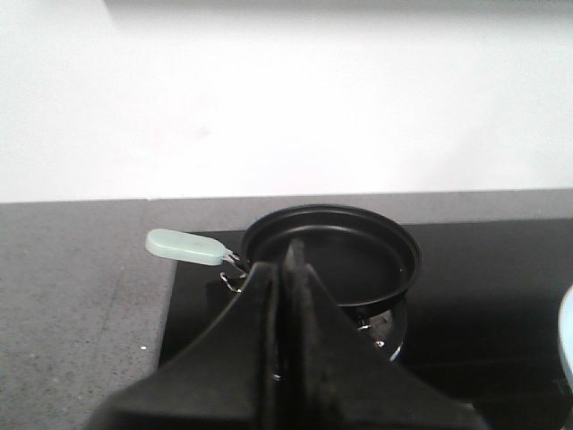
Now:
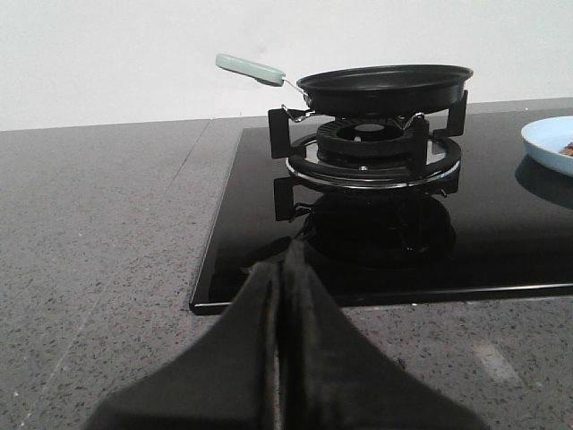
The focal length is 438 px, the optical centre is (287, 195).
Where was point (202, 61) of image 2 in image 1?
[140, 143]
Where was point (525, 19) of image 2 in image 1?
[477, 119]
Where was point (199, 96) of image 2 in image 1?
[135, 177]
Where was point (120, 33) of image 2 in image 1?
[43, 112]
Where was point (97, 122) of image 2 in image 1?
[17, 200]
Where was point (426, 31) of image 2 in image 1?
[379, 126]
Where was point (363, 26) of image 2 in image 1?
[316, 118]
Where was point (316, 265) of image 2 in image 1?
out of view
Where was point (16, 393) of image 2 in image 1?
out of view
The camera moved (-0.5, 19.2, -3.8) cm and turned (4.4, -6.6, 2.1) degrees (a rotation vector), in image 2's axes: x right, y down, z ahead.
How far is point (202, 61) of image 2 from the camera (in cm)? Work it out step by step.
Same point in image 1: (140, 143)
Lens distortion: small
Without the rotation = (140, 143) rotated by (-4.4, 6.6, -2.1) degrees = (194, 182)
Disparity in y = 182 - 61 = 121 px
Pixels from centre = 182 - 195 = -13 px
Depth = (focal length * move down - pixels from centre * move ahead) / disparity = (438 * 19.2 - (-13) * (-3.8)) / 121 = (8409.6 - 49.4) / 121 = 8360.2 / 121 = 69.1 cm
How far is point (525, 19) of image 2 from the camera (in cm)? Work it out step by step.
Same point in image 1: (477, 119)
Lens distortion: small
Without the rotation = (477, 119) rotated by (-4.4, 6.6, -2.1) degrees = (535, 142)
Disparity in y = 142 - 19 = 123 px
Pixels from centre = 142 - 195 = -53 px
Depth = (focal length * move down - pixels from centre * move ahead) / disparity = (438 * 19.2 - (-53) * (-3.8)) / 123 = (8409.6 - 201.4) / 123 = 8208.2 / 123 = 66.7 cm
